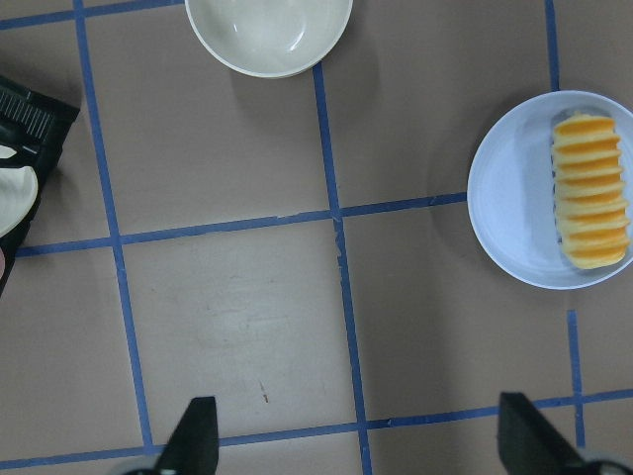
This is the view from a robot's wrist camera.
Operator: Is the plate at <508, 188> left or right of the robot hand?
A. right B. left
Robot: A. right
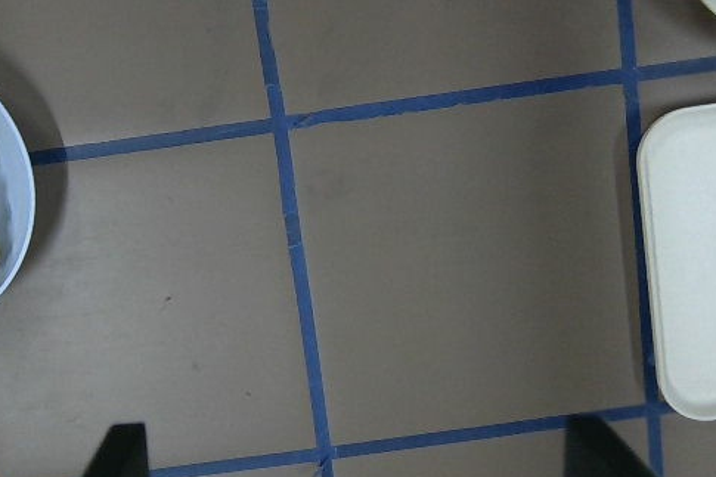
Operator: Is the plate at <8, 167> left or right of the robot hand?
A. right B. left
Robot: B. left
